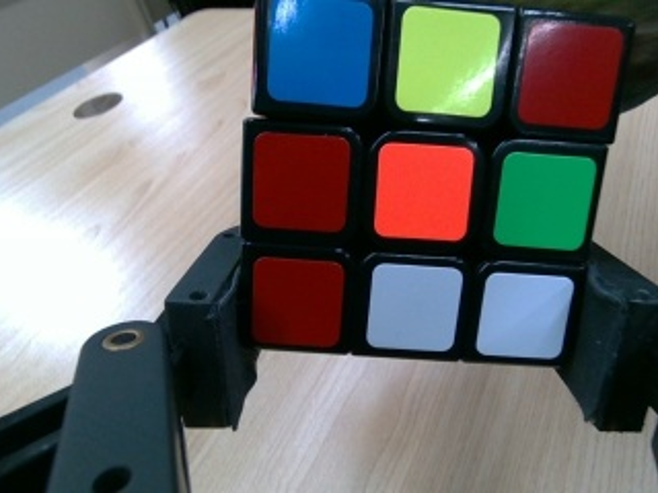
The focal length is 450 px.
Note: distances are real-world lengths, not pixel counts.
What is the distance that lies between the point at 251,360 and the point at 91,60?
6.093ft

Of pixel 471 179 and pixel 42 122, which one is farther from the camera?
pixel 42 122

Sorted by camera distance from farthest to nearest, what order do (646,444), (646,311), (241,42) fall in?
(241,42), (646,444), (646,311)

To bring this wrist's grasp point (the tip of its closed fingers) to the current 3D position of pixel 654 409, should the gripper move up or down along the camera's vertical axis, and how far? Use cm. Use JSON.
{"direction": "down", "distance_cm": 2.4}

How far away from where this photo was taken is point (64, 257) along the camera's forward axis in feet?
0.940

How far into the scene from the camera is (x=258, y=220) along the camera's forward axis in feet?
0.265

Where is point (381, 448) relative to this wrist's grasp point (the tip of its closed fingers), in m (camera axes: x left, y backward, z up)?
(-0.005, -0.056, -0.074)

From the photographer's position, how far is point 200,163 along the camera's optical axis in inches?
13.24

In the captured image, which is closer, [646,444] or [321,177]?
[321,177]

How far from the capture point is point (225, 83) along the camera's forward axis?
430 mm

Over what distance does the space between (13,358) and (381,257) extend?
0.238 m

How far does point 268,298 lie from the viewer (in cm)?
8.3

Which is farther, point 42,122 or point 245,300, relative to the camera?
point 42,122

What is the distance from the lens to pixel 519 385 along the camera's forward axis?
6.81 inches

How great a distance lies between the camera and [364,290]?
8.1 cm

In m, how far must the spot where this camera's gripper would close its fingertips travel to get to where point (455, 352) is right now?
0.034

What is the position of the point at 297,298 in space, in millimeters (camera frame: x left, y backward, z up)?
(6, -83, -10)

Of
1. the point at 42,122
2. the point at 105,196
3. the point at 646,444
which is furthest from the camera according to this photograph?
the point at 42,122

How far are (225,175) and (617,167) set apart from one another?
0.819ft

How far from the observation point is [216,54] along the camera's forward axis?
1.604 ft

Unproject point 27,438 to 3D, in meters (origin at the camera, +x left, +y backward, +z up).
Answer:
(0.044, -0.068, -0.028)

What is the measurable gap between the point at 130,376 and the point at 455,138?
0.062m

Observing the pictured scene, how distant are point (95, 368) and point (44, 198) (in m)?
0.336

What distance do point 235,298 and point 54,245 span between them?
26.9 cm

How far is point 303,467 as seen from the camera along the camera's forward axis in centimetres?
16.8

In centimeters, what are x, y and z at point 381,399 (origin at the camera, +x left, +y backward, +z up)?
(-2.1, -18.0, -6.2)

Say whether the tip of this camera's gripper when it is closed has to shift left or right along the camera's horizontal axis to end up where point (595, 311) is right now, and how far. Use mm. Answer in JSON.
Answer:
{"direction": "right", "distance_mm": 32}
